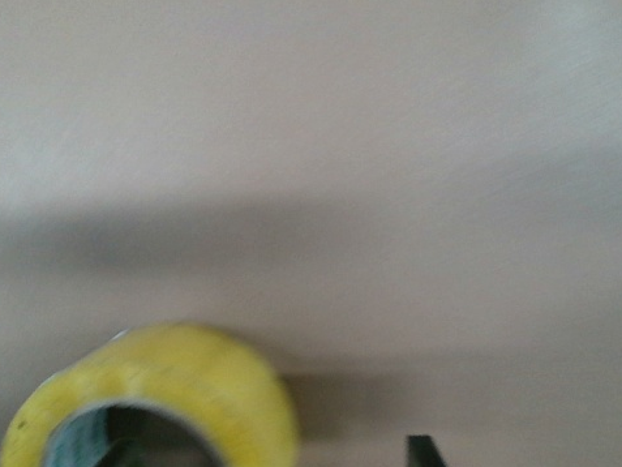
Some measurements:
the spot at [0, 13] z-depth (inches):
8.4
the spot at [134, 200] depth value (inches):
8.5
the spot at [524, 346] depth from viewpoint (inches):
8.0
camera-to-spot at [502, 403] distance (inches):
8.1
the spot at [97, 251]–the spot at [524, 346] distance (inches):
7.3
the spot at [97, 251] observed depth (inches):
8.6
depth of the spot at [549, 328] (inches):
7.9
